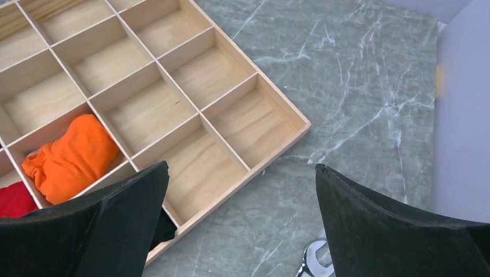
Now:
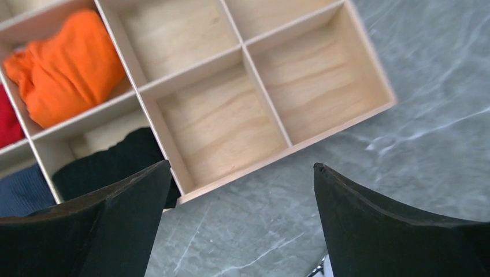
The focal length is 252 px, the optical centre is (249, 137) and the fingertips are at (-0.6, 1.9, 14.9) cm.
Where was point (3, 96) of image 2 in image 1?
[23, 188]
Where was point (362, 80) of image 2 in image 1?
[287, 117]
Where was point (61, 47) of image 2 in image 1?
[68, 142]
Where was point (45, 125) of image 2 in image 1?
[58, 202]
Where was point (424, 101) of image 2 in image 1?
[334, 121]
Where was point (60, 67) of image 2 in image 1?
[67, 157]
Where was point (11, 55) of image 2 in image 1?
[26, 159]
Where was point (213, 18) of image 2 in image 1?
[175, 102]
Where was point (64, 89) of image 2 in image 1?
[72, 172]
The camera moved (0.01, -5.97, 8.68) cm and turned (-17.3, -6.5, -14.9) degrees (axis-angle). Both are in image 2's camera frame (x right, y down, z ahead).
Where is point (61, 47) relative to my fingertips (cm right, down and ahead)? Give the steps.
Match in image 1: (68, 142)
Lens distortion: small
Without the rotation = (68, 142) rotated by (17.3, 6.5, 14.9) degrees = (112, 23)
Disparity in x = 112 − 61 = 51 px
Pixels from centre = 112 − 249 = -137 px
Depth = (focal length × move right − pixels from centre × move ahead) / disparity = (252 × 0.01 − (-137) × 8.68) / 51 = (2.52 − (-1189.16)) / 51 = 1191.68 / 51 = 23.4 cm
Right of the camera ≈ -17.8 cm
Down from the camera ≈ -8.5 cm
From the fingertips = (right, down, depth) − fingertips = (-17.8, -8.5, 23.4) − (-0.6, 1.9, 14.9) = (-17.2, -10.4, 8.5) cm
Would closing now pinch that exact spot? no
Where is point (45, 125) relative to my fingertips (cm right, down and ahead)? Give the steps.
Match in image 1: (58, 202)
Lens distortion: small
Without the rotation = (58, 202) rotated by (17.3, 6.5, 14.9) degrees = (100, 80)
Disparity in x = 100 − 45 = 55 px
Pixels from centre = 100 − 249 = -149 px
Depth = (focal length × move right − pixels from centre × move ahead) / disparity = (252 × 0.01 − (-149) × 8.68) / 55 = (2.52 − (-1293.32)) / 55 = 1295.84 / 55 = 23.6 cm
Right of the camera ≈ -19.4 cm
Down from the camera ≈ -1.1 cm
From the fingertips = (right, down, depth) − fingertips = (-19.4, -1.1, 23.6) − (-0.6, 1.9, 14.9) = (-18.8, -3.0, 8.7) cm
Would closing now pinch that exact spot? no
